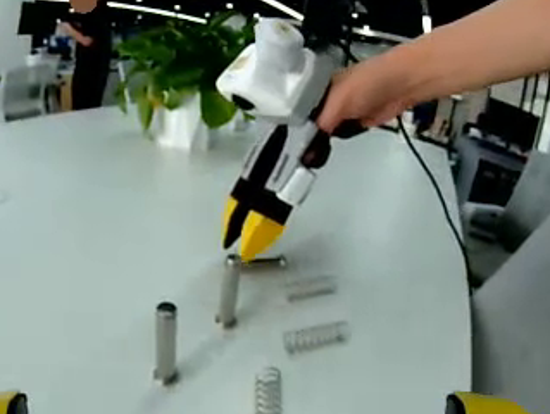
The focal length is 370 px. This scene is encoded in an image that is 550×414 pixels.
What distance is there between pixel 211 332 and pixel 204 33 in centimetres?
59.5

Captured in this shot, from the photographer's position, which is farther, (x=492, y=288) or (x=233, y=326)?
(x=492, y=288)

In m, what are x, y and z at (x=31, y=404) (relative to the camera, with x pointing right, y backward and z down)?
(-0.142, -0.156, 0.115)

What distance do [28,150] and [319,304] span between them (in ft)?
2.136

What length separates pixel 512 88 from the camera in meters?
4.939

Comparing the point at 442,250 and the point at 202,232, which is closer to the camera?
the point at 202,232

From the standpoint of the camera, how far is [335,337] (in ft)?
0.899

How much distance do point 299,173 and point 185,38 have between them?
49.4 centimetres

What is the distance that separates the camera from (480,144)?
2.675 m

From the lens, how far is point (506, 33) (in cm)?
22.8

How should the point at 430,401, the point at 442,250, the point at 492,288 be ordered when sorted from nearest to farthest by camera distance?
the point at 430,401 < the point at 492,288 < the point at 442,250

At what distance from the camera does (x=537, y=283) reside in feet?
0.932

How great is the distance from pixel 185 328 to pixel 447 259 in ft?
1.208

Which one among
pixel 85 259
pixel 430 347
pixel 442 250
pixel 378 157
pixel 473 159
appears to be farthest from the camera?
pixel 473 159

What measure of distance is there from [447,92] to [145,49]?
647mm

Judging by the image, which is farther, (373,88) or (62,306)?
(373,88)

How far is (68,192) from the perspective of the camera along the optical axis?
451 mm

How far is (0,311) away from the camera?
0.218 metres

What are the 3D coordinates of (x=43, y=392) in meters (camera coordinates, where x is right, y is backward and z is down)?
(-0.139, -0.167, 0.112)

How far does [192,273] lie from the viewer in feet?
1.071

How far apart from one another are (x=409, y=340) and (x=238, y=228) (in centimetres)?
19.1

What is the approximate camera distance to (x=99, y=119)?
0.968 meters

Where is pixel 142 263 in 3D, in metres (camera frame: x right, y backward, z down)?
(-0.125, -0.325, 0.052)
